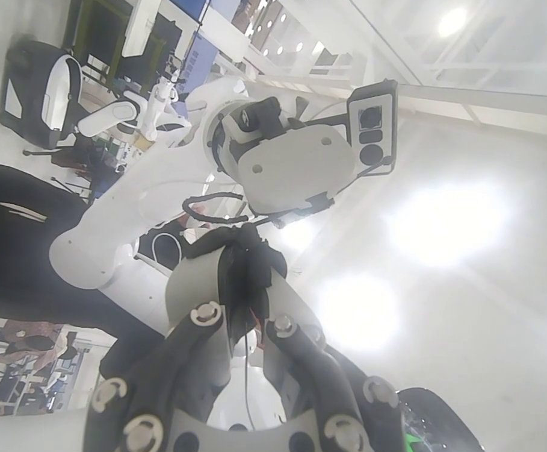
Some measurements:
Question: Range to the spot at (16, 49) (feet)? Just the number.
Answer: 5.7

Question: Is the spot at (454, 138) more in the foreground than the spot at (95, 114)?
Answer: no

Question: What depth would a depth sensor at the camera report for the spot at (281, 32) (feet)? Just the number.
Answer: 21.9

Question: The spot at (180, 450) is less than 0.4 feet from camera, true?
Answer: yes

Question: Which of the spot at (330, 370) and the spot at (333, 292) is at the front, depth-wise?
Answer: spot at (330, 370)

